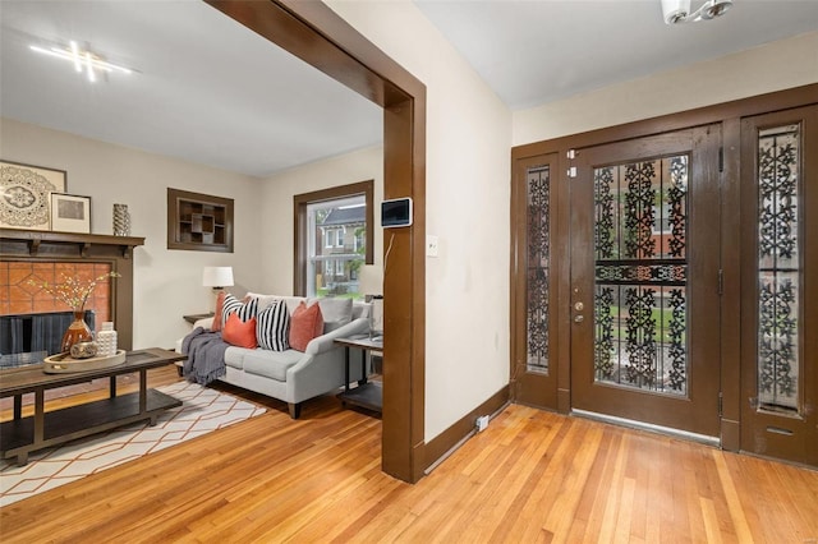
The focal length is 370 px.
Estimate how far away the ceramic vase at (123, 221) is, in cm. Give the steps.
Edges: (122, 203), (122, 236)
True size ≈ 38.4 cm
Apparent size = 236 - 203 = 33 px
Distance from the camera = focal length × true size / apparent size = 370 × 38.4 / 33 = 430.5 cm
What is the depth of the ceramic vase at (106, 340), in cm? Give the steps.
Edges: (106, 321), (106, 356)
True size ≈ 25.9 cm
Apparent size = 356 - 321 = 35 px
Distance from the camera = focal length × true size / apparent size = 370 × 25.9 / 35 = 273.8 cm
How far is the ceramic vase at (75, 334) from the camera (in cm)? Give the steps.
Edges: (87, 311), (62, 352)
True size ≈ 35.2 cm
Apparent size = √((87 - 62)² + (352 - 311)²) = 48 px
Distance from the camera = focal length × true size / apparent size = 370 × 35.2 / 48 = 271.3 cm
